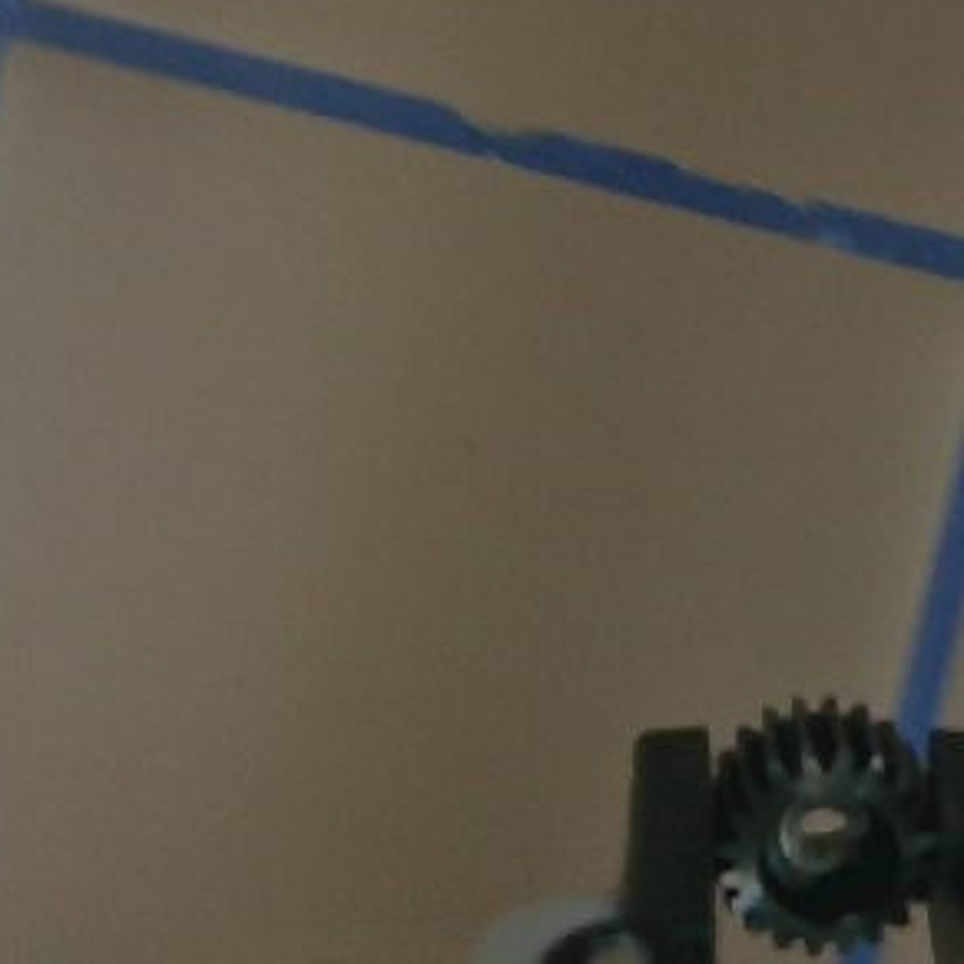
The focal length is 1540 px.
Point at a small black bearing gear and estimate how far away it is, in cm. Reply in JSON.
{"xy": [819, 790], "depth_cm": 13.8}
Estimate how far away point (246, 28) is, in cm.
34.7
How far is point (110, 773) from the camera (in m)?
0.358
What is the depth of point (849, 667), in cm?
35.6
